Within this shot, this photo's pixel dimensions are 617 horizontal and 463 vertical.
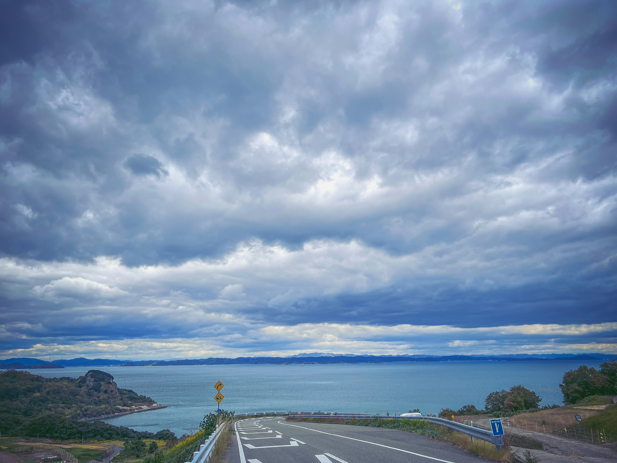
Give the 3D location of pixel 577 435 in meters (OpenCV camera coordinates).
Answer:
(18.35, 13.93, 25.22)

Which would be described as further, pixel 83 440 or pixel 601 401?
pixel 83 440

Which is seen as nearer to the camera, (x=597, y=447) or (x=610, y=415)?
(x=597, y=447)

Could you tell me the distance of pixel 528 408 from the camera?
4294cm

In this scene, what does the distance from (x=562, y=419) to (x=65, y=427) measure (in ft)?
232

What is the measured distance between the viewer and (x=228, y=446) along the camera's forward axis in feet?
42.5

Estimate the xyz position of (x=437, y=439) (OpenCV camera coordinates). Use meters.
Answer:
(4.71, 7.59, 13.45)

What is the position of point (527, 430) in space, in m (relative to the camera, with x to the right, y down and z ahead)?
(14.22, 12.94, 23.98)

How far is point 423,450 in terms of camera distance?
426 inches

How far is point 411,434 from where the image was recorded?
15.5 meters

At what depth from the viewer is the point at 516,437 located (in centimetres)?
1786

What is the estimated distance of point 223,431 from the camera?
1484 centimetres

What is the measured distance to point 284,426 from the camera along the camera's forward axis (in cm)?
2300

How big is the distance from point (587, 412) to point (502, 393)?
13926mm

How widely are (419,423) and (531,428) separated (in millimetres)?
16736

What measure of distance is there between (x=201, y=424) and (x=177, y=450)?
680 cm

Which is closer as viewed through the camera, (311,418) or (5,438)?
(311,418)

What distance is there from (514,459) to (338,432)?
965 centimetres

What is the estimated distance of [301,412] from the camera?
47.5 m

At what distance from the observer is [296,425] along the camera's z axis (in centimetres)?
2559

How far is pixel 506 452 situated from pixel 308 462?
5.02 metres

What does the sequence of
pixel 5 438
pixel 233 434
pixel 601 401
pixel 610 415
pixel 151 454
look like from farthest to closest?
1. pixel 5 438
2. pixel 601 401
3. pixel 151 454
4. pixel 610 415
5. pixel 233 434

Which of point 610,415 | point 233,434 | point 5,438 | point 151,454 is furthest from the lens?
point 5,438
